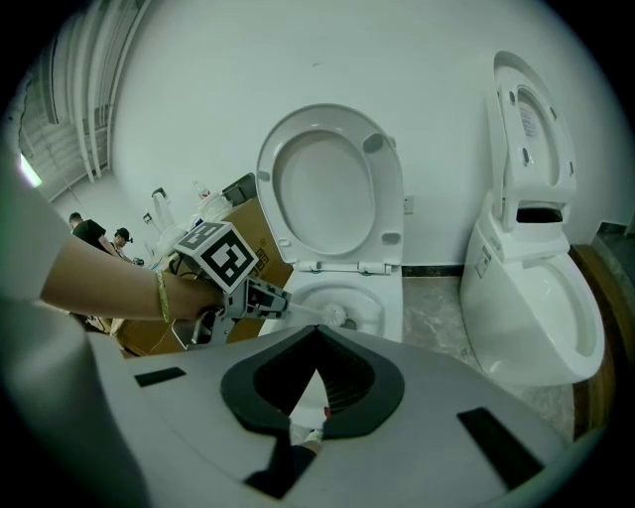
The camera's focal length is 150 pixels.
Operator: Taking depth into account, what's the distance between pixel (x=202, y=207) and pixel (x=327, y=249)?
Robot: The segment joining pixel (x=202, y=207) and pixel (x=327, y=249) has a length of 0.483 m.
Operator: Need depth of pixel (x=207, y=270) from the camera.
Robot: The range from the camera to pixel (x=207, y=270) is 0.139 m.
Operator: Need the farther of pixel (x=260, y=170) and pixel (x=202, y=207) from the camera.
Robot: Ranking pixel (x=260, y=170) and pixel (x=202, y=207) by depth, the farther comes out as pixel (x=202, y=207).
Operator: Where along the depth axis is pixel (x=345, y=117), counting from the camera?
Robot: Along the camera's viewing axis, pixel (x=345, y=117) is 0.219 m out.
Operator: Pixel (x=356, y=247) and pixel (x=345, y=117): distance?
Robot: The vector from pixel (x=356, y=247) to pixel (x=345, y=117) has a length of 0.281 m.
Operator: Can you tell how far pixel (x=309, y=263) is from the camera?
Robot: Pixel (x=309, y=263) sits 0.469 m from the camera.
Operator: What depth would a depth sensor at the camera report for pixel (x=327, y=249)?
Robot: Pixel (x=327, y=249) appears at a camera distance of 0.416 m.
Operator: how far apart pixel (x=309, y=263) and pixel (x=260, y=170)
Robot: The Euclidean distance from pixel (x=309, y=263) to pixel (x=260, y=170) measures 0.300 m.
